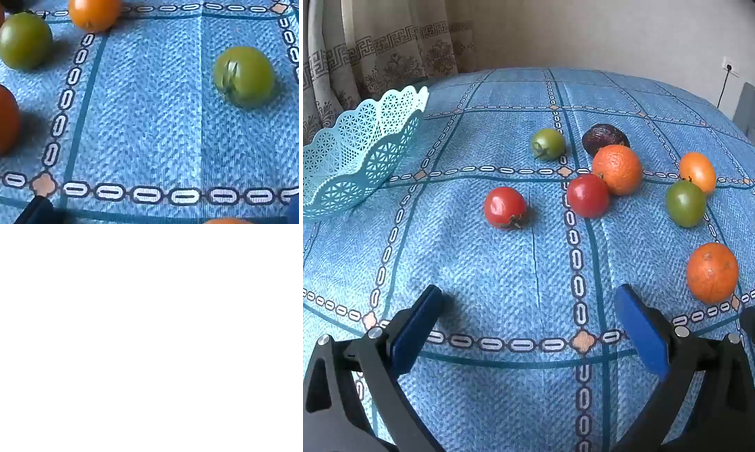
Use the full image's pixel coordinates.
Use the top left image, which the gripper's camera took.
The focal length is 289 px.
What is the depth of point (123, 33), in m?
0.175
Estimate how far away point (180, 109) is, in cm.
14.0
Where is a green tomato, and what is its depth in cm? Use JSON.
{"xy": [243, 76], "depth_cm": 12.4}
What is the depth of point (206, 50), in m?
0.162
